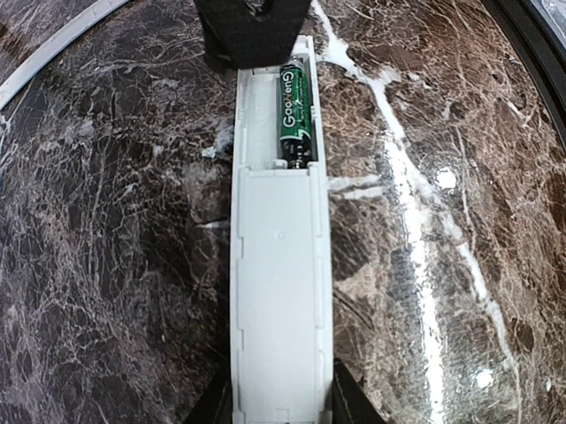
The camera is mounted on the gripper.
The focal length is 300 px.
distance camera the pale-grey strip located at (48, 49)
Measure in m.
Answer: ~0.158 meters
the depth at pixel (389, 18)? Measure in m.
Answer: ~0.131 meters
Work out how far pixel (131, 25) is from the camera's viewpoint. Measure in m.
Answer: ~0.152 meters
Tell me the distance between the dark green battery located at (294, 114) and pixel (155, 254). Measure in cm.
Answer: ~7.5 centimeters
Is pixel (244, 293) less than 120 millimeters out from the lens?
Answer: yep
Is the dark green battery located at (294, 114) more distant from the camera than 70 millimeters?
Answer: yep
